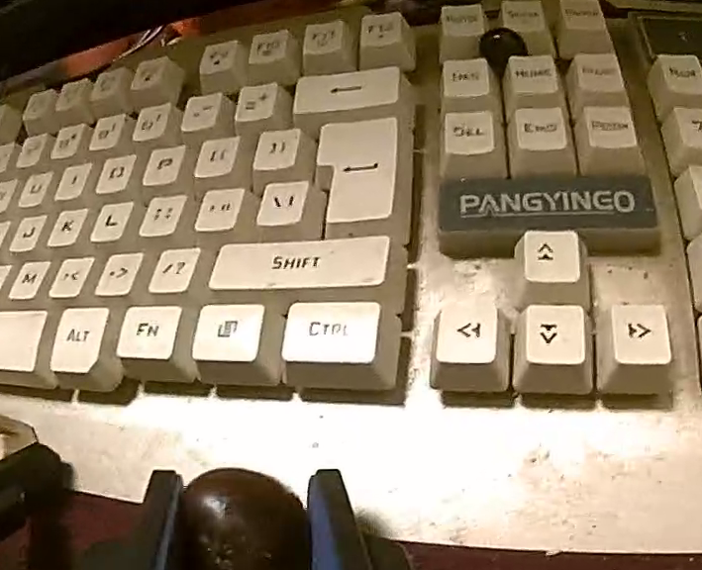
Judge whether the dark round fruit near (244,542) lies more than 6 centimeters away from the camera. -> Yep
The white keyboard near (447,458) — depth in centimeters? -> 13.1 centimeters
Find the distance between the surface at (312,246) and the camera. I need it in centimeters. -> 15.0 centimeters
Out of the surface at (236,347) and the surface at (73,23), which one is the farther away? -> The surface at (73,23)
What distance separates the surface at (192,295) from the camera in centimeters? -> 15.4 centimeters
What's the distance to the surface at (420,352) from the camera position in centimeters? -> 14.4 centimeters
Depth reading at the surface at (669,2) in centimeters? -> 16.8 centimeters
